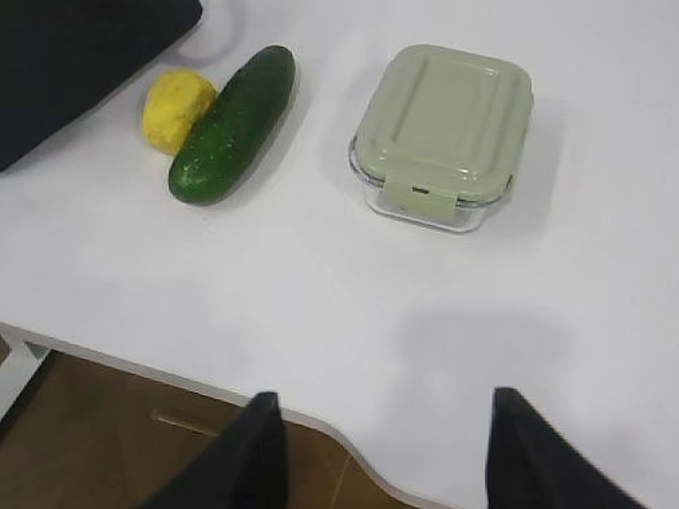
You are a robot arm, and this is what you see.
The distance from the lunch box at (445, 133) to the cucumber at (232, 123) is 5.8 in.
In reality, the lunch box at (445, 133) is 4.3 in wide.
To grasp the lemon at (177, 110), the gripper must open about 1.5 in.
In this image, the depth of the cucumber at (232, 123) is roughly 17.8 in.
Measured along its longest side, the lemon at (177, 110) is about 2.5 in.
